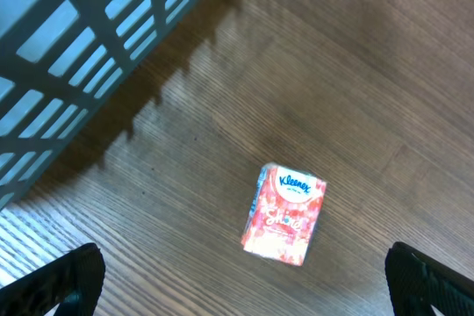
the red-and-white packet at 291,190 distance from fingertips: 146 millimetres.
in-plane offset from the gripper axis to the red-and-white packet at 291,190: Right by 38 millimetres, then down by 55 millimetres.
